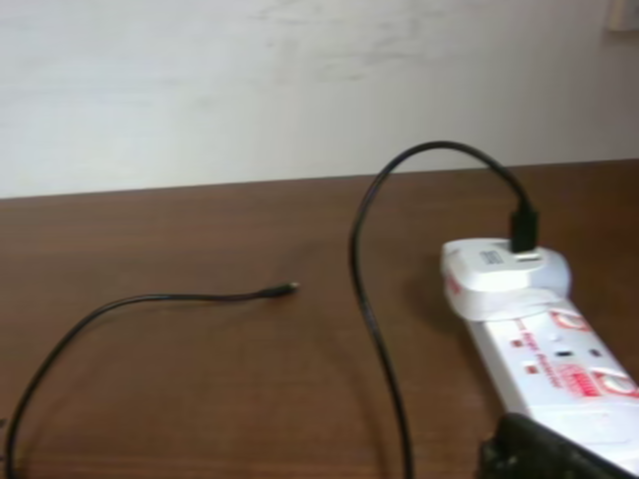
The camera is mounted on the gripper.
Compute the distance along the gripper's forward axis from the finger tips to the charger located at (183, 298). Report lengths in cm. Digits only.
31
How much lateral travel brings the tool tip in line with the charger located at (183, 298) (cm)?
left 5
